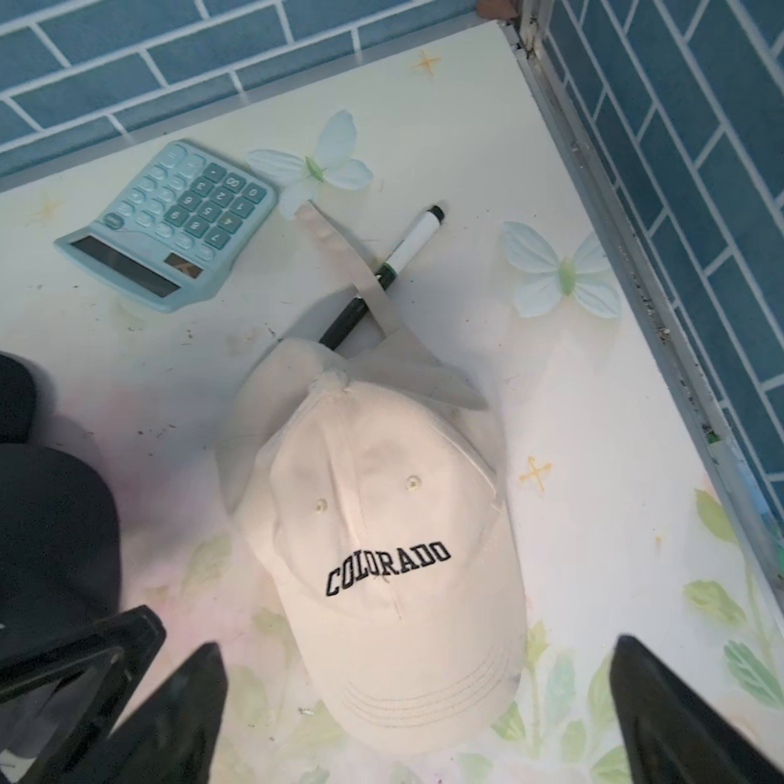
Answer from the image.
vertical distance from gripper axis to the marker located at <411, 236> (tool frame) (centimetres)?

4.0cm up

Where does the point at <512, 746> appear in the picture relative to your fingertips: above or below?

Below

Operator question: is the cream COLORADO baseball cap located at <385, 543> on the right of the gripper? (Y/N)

N

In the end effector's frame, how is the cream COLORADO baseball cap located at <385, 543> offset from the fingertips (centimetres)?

1.4cm left; 10.0cm down; 14.0cm forward

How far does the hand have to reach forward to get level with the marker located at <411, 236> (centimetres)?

Approximately 34.1cm

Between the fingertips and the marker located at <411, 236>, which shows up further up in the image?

The marker located at <411, 236>

